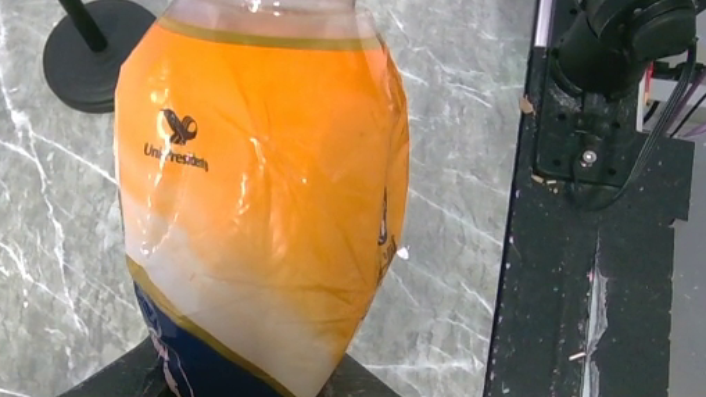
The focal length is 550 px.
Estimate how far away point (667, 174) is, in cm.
40.7
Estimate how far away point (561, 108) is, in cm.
42.6
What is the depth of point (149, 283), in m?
0.09
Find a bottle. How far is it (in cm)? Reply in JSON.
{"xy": [262, 117], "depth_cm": 7.5}
